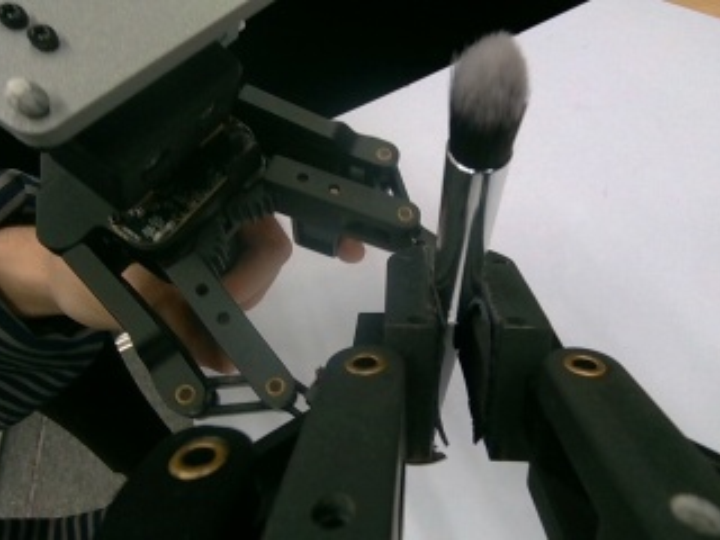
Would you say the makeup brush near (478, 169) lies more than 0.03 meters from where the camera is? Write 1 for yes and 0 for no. 1
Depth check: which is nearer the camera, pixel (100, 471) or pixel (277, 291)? pixel (277, 291)
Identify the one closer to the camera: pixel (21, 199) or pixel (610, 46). pixel (21, 199)
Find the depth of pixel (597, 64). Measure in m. 0.395
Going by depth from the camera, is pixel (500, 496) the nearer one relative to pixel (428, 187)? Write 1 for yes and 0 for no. 1
